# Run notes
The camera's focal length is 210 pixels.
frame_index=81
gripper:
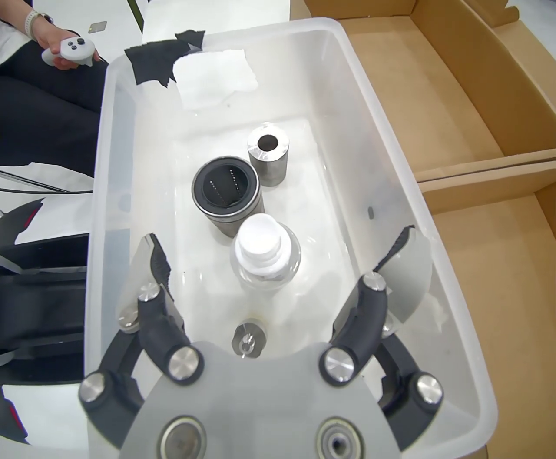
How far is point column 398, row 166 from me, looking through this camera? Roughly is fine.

120 millimeters

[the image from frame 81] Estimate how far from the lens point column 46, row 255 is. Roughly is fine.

488 millimeters

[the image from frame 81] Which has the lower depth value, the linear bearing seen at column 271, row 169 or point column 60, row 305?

the linear bearing seen at column 271, row 169

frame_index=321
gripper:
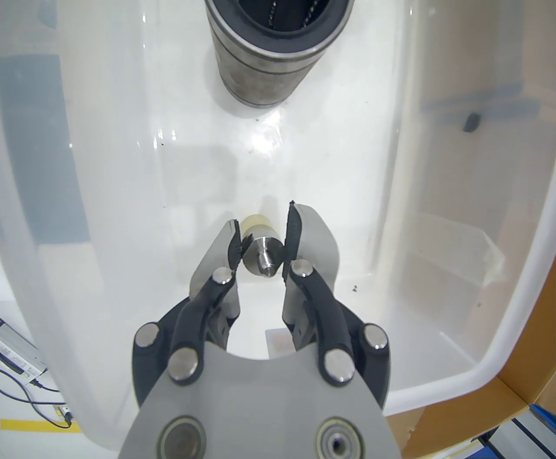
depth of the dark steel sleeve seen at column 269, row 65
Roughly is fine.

70 millimeters

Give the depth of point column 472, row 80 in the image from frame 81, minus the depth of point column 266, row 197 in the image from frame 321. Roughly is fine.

88 millimeters

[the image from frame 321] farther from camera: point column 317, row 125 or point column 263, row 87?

point column 317, row 125

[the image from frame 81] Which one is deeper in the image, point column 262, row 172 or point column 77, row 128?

point column 77, row 128

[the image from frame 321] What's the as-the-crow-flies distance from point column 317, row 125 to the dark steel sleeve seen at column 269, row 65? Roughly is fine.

80 millimeters

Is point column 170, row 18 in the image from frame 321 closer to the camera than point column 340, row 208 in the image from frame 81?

yes

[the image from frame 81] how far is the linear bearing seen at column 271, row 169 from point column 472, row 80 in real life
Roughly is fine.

298 millimeters

